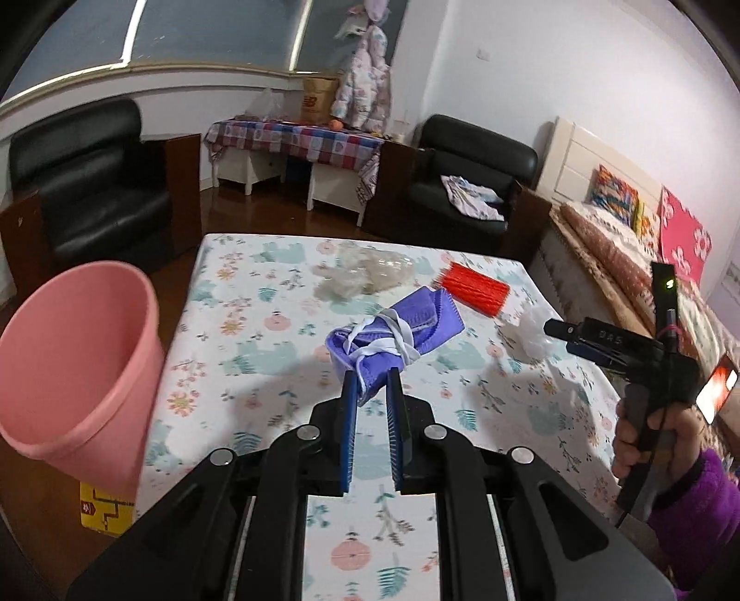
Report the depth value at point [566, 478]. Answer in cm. 17.1 cm
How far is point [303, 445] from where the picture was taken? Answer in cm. 7.2 cm
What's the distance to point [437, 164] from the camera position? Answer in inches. 62.2 in
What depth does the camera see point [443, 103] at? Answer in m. 1.571 m
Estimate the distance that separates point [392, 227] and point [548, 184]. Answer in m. 1.101 m
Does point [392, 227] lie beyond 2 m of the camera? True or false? false
